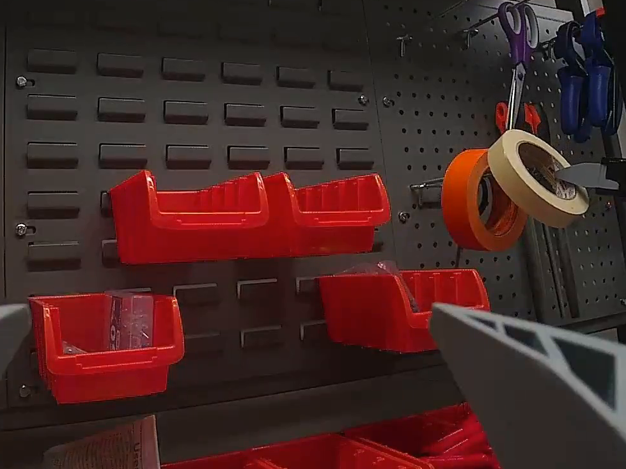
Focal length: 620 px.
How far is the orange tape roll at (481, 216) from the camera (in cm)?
69.9
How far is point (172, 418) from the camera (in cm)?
62.6
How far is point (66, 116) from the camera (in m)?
0.641
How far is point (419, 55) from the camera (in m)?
0.854
